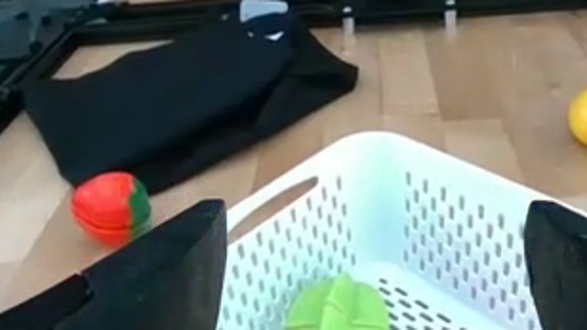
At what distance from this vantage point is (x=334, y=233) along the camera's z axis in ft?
1.09

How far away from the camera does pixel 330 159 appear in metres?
0.31

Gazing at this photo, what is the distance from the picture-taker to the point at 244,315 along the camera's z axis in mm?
305

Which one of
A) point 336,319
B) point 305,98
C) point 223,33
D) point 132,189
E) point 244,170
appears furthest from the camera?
point 223,33

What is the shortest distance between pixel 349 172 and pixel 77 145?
0.26 m

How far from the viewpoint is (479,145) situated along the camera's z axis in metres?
0.45

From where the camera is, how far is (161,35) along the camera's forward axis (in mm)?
686

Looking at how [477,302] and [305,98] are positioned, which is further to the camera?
[305,98]

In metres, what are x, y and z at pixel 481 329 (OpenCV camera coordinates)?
(0.095, 0.083, 0.314)

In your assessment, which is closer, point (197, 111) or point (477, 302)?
point (477, 302)

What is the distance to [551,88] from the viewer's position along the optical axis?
1.645 feet

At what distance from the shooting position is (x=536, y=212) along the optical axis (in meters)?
0.10

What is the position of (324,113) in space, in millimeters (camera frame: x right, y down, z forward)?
(27, -44, 515)

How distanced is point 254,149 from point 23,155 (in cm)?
19.6

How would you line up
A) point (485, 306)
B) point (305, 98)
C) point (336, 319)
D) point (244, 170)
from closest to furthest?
point (336, 319) → point (485, 306) → point (244, 170) → point (305, 98)

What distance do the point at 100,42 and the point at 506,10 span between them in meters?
0.45

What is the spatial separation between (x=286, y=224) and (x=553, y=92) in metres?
0.30

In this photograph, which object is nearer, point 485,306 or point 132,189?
point 485,306

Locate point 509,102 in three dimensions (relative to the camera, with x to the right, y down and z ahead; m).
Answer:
(0.177, -0.051, 0.493)

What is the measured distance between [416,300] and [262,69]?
0.26 m

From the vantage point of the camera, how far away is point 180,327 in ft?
0.27

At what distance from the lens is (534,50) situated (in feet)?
1.84

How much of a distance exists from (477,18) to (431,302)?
1.312ft
